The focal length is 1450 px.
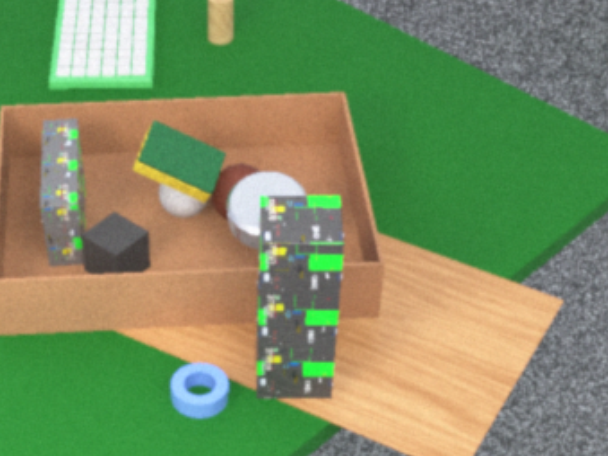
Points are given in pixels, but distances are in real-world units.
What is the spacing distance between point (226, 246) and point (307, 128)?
0.688 feet

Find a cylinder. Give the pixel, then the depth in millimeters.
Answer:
(219, 17), 1883 millimeters

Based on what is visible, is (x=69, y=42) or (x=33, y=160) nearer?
(x=33, y=160)

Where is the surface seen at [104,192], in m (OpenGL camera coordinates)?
(-0.229, 0.040, -1.661)

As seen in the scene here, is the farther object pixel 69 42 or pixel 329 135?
pixel 69 42

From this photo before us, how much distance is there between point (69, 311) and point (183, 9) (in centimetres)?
63.1

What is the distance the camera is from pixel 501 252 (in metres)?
1.619

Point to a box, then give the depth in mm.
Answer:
[298, 295], 1344 mm

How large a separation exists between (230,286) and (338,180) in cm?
27.3

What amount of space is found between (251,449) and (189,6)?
79.2 cm

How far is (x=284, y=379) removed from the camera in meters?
1.417

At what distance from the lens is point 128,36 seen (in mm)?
1885

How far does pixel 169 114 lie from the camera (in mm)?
1691

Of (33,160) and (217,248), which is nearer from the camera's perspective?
(217,248)

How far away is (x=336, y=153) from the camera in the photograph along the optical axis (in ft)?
5.691

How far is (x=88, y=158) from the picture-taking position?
5.605ft

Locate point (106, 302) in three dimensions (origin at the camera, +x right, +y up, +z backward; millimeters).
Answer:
(-201, -76, -1471)

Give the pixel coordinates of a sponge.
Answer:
(180, 162)

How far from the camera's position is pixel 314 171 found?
170.7 cm

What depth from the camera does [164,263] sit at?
157.5 centimetres
